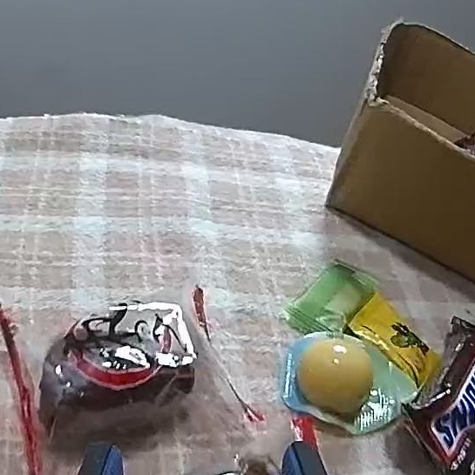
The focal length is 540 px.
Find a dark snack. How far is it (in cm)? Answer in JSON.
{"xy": [118, 365], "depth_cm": 14.8}
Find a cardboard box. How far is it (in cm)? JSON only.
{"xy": [403, 177], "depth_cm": 22.4}
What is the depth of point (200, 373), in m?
0.186
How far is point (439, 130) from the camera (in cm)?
33.2
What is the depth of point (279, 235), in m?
0.236
